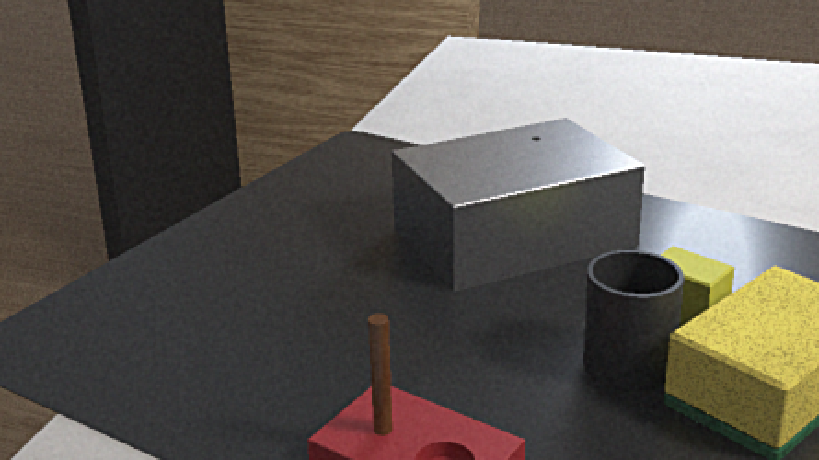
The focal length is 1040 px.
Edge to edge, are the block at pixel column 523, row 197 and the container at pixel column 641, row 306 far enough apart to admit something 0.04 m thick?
yes
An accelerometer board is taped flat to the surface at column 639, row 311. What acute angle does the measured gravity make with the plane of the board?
0°
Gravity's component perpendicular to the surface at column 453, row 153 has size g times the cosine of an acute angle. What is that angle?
0°
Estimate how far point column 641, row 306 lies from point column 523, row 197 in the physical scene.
0.12 m
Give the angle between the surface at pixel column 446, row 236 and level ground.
90°
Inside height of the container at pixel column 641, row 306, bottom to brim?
0.04 m
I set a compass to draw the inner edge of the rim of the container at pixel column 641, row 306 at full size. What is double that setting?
0.04 m
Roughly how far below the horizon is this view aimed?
27°
